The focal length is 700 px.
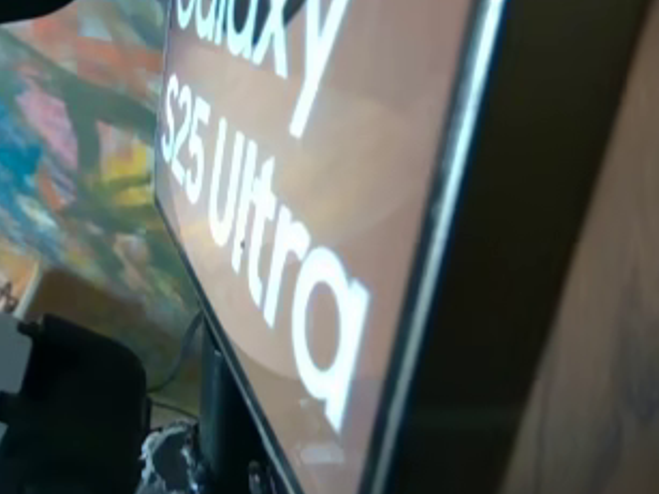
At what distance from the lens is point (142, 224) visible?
132.1cm

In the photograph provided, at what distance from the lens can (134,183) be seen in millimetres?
1198

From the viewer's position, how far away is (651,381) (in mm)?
262

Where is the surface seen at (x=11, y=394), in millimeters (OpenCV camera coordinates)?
(-130, 61, 271)

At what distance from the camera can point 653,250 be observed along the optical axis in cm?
28.6

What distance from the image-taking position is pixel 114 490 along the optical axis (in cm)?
28.2

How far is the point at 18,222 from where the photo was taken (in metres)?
1.423

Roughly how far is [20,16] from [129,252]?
130.7cm

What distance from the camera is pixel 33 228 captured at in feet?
4.718

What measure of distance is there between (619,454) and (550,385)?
0.040 m

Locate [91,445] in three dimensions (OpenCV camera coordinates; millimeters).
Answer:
(-99, 83, 280)

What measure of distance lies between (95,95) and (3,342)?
804 mm

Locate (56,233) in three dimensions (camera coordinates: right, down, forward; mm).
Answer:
(-584, -29, 1423)

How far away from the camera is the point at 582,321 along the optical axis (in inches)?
11.65

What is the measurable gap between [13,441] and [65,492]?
0.100ft

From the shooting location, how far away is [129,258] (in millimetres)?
1459

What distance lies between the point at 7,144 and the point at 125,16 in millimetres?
463

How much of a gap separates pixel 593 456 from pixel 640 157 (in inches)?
4.91
